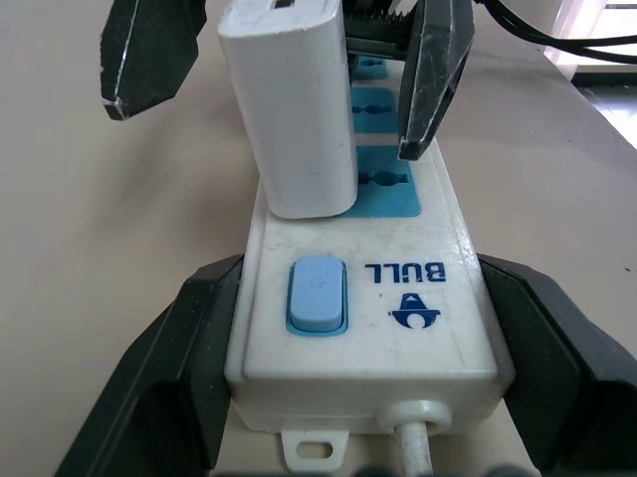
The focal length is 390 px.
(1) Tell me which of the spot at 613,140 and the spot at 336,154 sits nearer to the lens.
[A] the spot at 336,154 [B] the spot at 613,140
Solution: A
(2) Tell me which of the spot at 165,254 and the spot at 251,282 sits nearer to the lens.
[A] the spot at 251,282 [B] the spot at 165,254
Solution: A
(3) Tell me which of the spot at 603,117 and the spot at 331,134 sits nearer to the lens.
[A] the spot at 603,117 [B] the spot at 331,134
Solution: B
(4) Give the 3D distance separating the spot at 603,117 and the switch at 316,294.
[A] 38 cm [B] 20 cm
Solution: B
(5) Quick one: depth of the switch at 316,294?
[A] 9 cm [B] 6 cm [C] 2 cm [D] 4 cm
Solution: A
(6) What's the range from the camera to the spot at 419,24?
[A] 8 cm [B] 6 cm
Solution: A
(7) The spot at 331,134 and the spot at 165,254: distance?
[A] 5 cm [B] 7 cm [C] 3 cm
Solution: B
